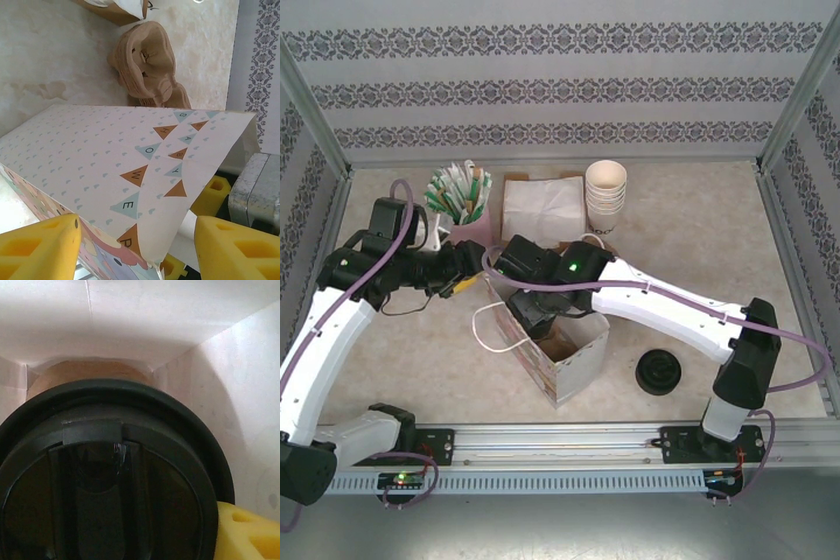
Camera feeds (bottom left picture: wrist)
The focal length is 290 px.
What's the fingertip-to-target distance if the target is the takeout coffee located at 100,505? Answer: 1.5 cm
